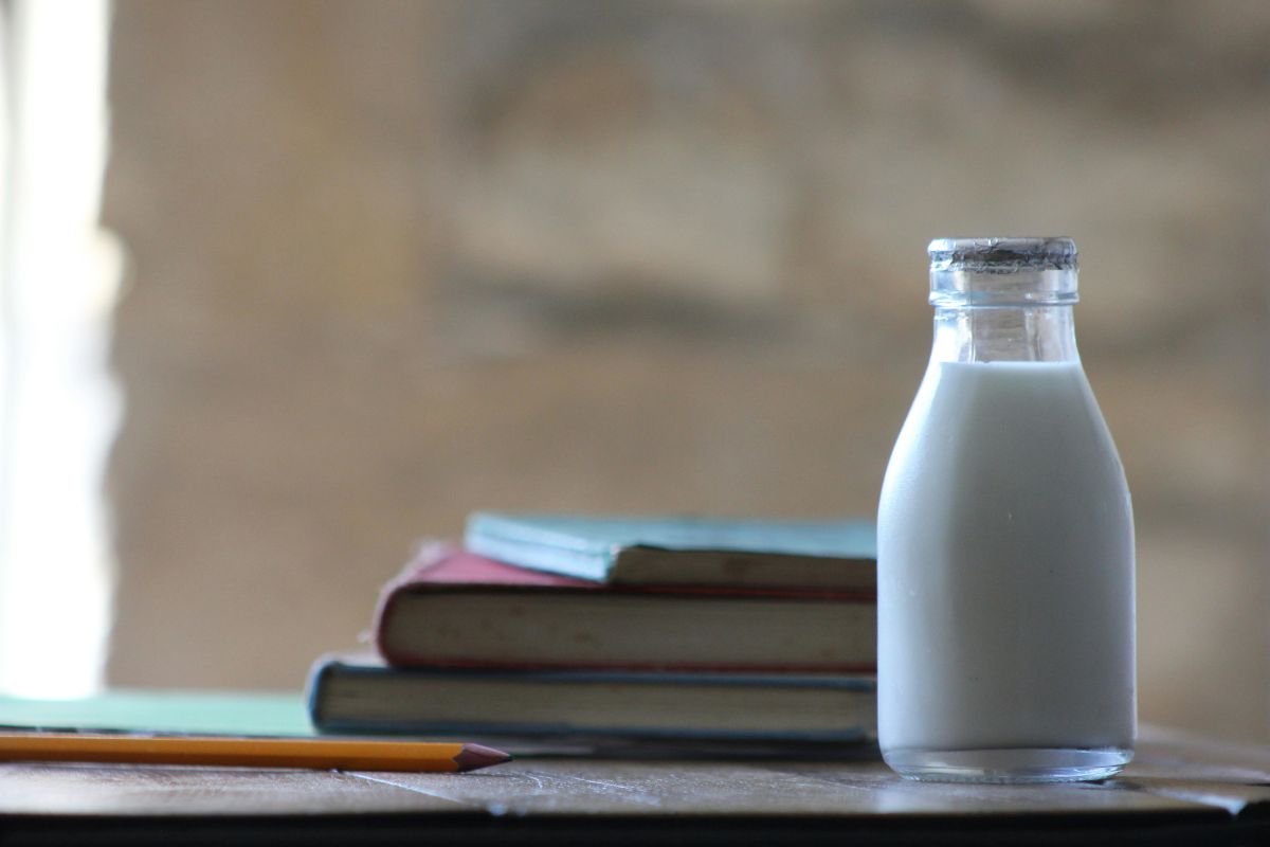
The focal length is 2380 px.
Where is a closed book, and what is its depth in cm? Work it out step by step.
Position in the image: (586, 702)
Edges: (309, 699), (872, 710)
Size in the image = √((872 − 309)² + (710 − 699)²) = 563 px
True size ≈ 16.4 cm
Distance = focal length × true size / size in the image = 2380 × 16.4 / 563 = 69.3 cm
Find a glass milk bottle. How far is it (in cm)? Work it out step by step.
Position in the image: (1003, 539)
Edges: (1003, 241), (1008, 778)
Size in the image = √((1008 − 1003)² + (778 − 241)²) = 537 px
True size ≈ 13.5 cm
Distance = focal length × true size / size in the image = 2380 × 13.5 / 537 = 59.8 cm
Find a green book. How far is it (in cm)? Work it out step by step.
Position in the image: (681, 550)
Edges: (464, 539), (875, 558)
Size in the image = √((875 − 464)² + (558 − 539)²) = 411 px
True size ≈ 12.3 cm
Distance = focal length × true size / size in the image = 2380 × 12.3 / 411 = 71.2 cm
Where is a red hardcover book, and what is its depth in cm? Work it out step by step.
Position in the image: (614, 622)
Edges: (377, 610), (872, 636)
Size in the image = √((872 − 377)² + (636 − 610)²) = 496 px
True size ≈ 14.3 cm
Distance = focal length × true size / size in the image = 2380 × 14.3 / 496 = 68.6 cm
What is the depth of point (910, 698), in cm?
60.4
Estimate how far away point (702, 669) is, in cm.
69.2
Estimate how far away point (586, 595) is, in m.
0.69
